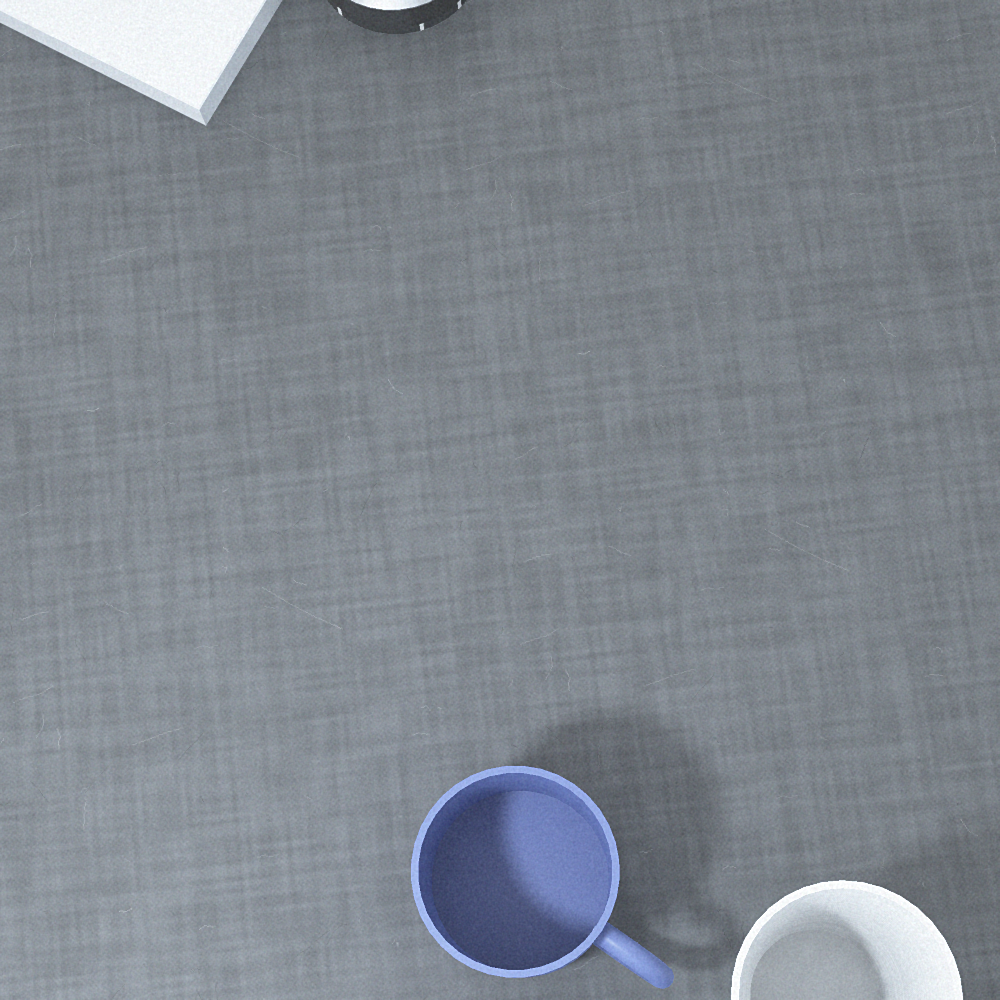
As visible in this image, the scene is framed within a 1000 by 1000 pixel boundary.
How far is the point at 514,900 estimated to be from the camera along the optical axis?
0.913 metres

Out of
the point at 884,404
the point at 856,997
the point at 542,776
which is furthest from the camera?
the point at 884,404

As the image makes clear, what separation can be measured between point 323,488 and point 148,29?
0.811ft

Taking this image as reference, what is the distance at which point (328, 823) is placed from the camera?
928 mm

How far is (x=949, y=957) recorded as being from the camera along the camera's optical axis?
31.40 inches

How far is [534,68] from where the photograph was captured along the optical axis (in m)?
1.011

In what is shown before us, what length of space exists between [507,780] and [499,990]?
0.343 ft

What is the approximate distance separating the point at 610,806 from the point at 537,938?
0.068 metres

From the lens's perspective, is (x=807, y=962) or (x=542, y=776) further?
(x=807, y=962)

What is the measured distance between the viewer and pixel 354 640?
94.7 centimetres

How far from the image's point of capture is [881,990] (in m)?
0.895

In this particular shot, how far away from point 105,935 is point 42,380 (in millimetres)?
267

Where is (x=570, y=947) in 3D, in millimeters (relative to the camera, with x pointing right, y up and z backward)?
(32, -201, -908)

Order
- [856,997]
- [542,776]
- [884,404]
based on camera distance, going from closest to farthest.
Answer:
[542,776] < [856,997] < [884,404]

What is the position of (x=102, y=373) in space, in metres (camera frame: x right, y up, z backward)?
(-0.193, 0.061, -0.982)

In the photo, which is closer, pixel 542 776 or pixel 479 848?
pixel 542 776

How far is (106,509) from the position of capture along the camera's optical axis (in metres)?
0.966

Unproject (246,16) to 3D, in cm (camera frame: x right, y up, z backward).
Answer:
(-12.5, 23.9, -100.1)

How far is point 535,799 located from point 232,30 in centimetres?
40.5

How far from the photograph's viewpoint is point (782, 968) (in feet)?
2.960

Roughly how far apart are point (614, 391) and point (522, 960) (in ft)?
0.886

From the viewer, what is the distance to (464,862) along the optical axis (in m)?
0.918

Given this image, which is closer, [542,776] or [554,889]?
[542,776]
